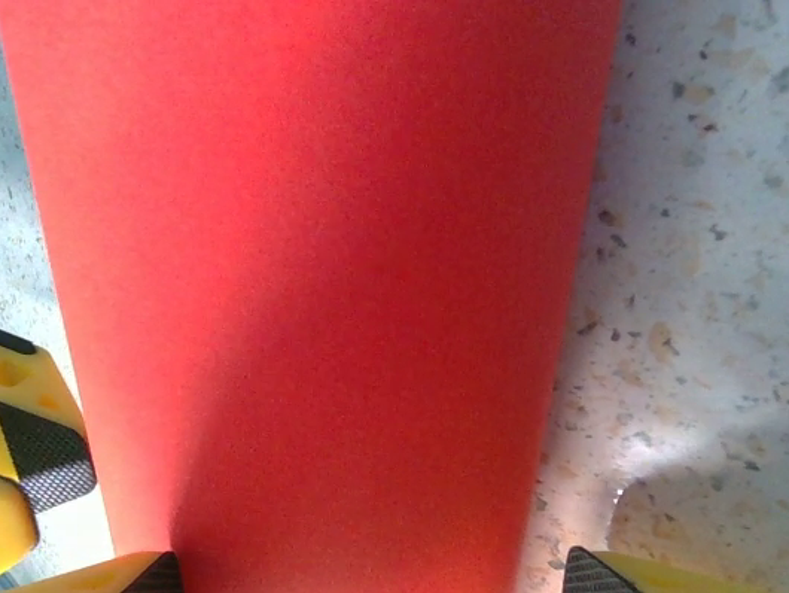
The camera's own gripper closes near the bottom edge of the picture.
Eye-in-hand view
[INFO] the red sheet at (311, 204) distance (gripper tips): 6 centimetres.
